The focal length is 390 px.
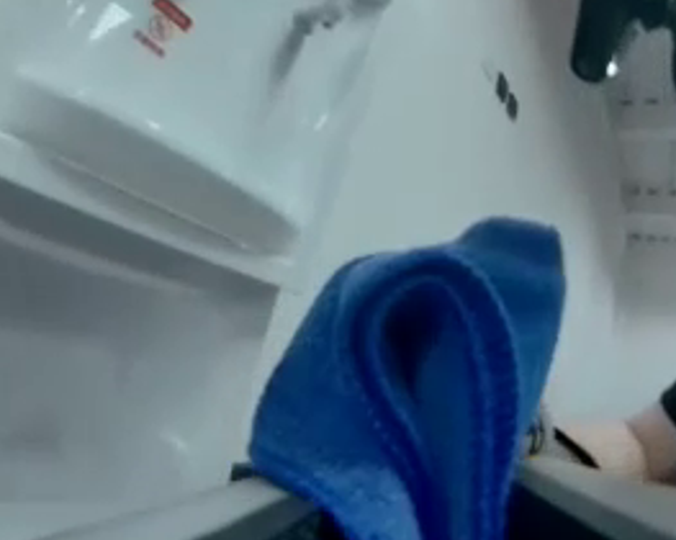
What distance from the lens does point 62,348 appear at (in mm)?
278

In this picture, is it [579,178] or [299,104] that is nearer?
[299,104]

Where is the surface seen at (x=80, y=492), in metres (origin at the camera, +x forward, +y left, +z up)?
(0.319, 0.252, -0.208)

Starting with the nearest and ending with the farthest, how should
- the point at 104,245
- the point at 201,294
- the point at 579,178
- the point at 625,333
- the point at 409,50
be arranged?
the point at 104,245 < the point at 201,294 < the point at 409,50 < the point at 579,178 < the point at 625,333

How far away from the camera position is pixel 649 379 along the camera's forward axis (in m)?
3.50

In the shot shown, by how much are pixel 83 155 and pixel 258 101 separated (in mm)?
168

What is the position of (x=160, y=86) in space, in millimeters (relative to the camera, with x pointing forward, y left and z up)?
(269, 135, 135)

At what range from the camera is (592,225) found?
2509 mm

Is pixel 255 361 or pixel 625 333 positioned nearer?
pixel 255 361

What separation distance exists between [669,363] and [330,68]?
16.516 ft

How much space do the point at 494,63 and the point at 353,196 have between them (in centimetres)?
87.8

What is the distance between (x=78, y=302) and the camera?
0.28 meters

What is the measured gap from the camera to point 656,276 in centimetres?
385.8

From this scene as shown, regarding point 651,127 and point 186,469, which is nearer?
point 186,469

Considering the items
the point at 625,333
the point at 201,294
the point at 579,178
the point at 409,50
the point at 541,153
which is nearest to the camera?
the point at 201,294

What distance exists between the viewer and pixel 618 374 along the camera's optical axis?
3750 millimetres

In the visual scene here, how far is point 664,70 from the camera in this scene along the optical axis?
211.8 cm

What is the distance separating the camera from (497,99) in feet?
4.11

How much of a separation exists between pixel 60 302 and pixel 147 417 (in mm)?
133

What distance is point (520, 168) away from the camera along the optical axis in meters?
1.45

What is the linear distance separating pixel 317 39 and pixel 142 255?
0.870 ft

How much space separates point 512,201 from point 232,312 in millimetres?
1370

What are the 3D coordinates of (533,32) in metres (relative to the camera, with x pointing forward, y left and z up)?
(1.428, -0.837, 1.085)
